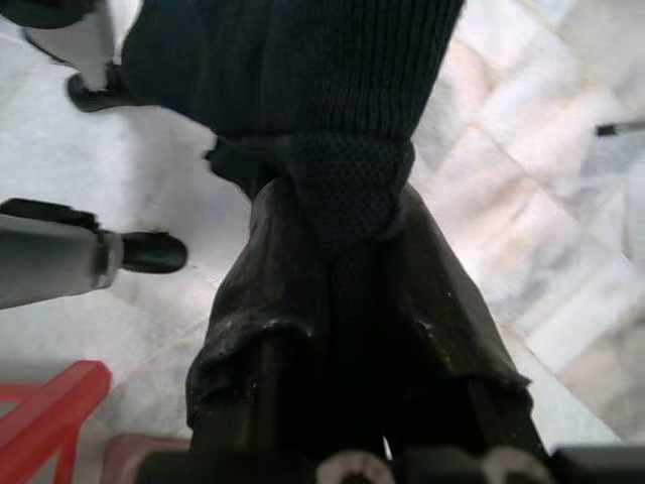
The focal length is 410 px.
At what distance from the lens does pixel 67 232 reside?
36.4 cm

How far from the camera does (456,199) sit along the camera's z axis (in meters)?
0.782

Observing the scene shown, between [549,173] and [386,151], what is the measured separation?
883 millimetres

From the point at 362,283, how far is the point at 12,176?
30.40 inches

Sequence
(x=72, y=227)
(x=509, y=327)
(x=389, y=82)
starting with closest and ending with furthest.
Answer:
(x=389, y=82) → (x=72, y=227) → (x=509, y=327)

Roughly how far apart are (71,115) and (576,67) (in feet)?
3.121

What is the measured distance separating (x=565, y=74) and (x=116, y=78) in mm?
831

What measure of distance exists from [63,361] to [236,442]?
2.439ft

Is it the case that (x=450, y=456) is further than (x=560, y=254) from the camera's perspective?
No

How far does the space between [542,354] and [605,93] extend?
552mm

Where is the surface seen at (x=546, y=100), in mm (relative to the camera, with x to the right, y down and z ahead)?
(447, -272, 811)

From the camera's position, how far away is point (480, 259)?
79.4 centimetres

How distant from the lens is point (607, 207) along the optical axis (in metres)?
0.842

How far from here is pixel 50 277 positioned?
0.339 metres

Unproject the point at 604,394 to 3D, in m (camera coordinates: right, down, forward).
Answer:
(0.595, 0.335, 0.858)

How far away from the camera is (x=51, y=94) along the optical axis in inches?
25.77

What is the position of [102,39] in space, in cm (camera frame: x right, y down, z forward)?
(-23.6, -21.0, 43.4)

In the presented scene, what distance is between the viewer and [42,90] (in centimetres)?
65.2

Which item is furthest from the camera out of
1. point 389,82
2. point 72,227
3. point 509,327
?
point 509,327

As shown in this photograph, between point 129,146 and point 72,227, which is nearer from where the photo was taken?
point 72,227

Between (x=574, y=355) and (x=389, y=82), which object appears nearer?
(x=389, y=82)

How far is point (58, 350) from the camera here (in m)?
0.662

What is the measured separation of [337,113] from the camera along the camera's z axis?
0.204 ft
